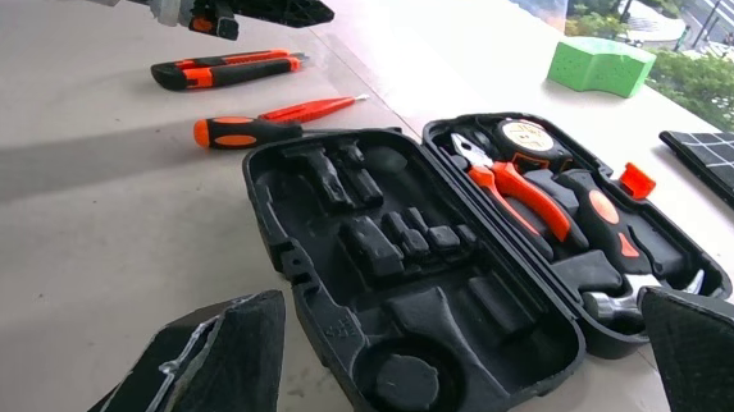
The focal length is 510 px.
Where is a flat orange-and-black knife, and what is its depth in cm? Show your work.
Position in the image: (223, 68)
Edges: (154, 79), (302, 63)
Size in the image = sqrt((302 - 154)**2 + (79 - 63)**2) = 149 px
Physical size ~ 14.6 cm
Distance = focal length * physical size / size in the image = 510 * 14.6 / 149 = 50.0 cm
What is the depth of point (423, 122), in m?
0.499
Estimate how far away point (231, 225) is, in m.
0.360
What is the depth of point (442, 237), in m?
0.339
